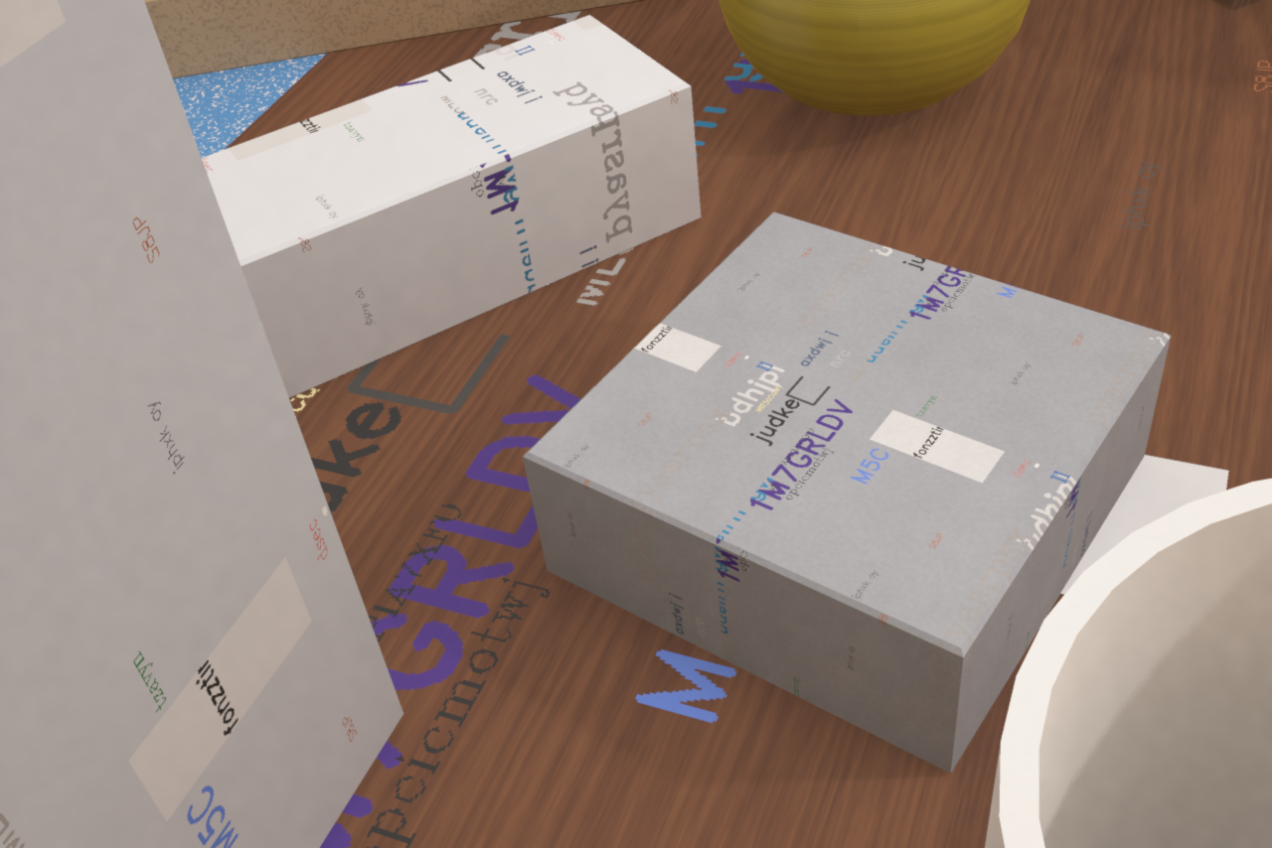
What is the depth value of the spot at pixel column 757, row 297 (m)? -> 0.258
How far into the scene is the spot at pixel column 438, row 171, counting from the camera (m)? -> 0.290
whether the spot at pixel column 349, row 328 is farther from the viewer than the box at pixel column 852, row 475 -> Yes.
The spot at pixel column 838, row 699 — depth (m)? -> 0.221
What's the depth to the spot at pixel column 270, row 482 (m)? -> 0.184
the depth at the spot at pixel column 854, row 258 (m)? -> 0.264
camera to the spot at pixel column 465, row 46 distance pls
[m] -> 0.411
